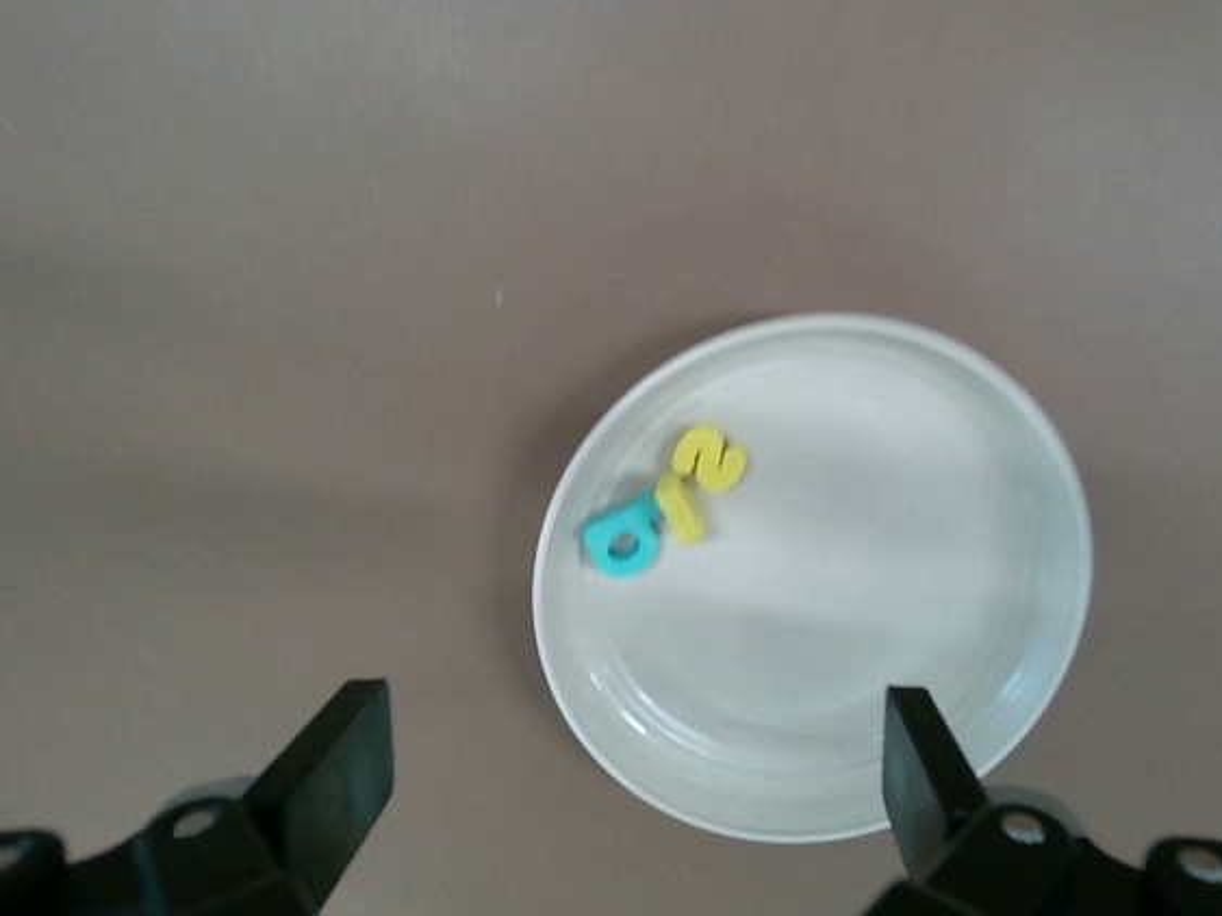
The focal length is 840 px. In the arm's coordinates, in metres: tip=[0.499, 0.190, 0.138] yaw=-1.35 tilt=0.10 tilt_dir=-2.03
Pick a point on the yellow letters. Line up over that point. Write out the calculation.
Yellow letters: pixel (699, 478)
Spot straight below the gripper: (634, 499)
Error right in the picture: about 0.023 m
Error up in the picture: about 0.006 m
Picture right, in the arm's axes = (cos(yaw), sin(yaw)) = (cos(-1.35), sin(-1.35)) = (0.219, -0.976)
Picture up, in the arm's axes = (-sin(yaw), cos(yaw)) = (0.976, 0.219)
Move = error right * picture right + error up * picture up = 0.023 * (0.219, -0.976) + 0.006 * (0.976, 0.219) = (0.011, -0.021) m
New position = tip + move = (0.499, 0.190) + (0.011, -0.021) = (0.510, 0.169) m
Length of the move = sqrt(0.011^2 + (-0.021)^2) = 0.024 m
Lined up already (within 0.02 m)? 0.024 >= 0.02, so no
